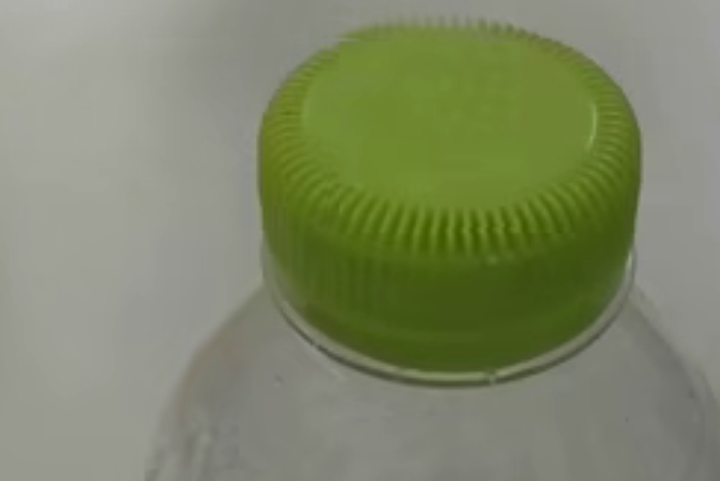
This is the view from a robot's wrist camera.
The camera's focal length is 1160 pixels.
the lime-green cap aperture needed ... 0.029 m
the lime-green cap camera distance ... 0.084 m
